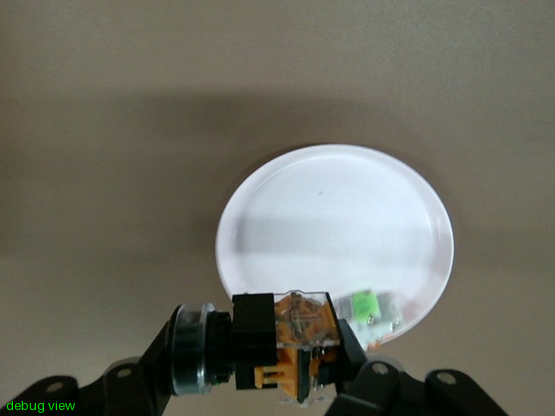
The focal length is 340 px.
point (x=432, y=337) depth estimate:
30.3 centimeters
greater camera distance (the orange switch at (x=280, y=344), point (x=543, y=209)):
Point (x=543, y=209)
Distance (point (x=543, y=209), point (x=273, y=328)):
23.9 centimeters
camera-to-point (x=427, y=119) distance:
23.4 centimeters
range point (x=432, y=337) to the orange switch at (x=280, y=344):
23.8 centimeters
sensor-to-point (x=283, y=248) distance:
28.3 centimeters
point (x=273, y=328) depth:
12.6 centimeters
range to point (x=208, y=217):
28.4 centimeters
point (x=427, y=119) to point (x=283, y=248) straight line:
14.8 centimeters
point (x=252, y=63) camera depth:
23.4 centimeters
